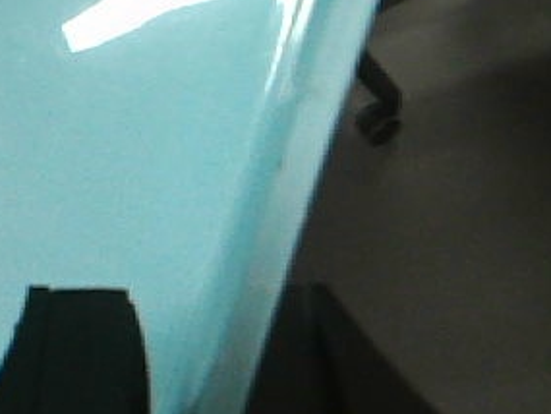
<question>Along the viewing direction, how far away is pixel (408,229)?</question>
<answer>approx. 1.396 m</answer>
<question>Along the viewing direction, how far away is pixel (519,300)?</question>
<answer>approx. 1.329 m</answer>
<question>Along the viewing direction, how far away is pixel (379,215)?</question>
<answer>approx. 1.425 m</answer>
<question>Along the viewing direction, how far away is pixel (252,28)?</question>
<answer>approx. 0.196 m</answer>
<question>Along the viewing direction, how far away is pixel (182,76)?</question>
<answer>approx. 0.199 m</answer>
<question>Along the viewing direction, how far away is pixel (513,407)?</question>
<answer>approx. 1.311 m</answer>
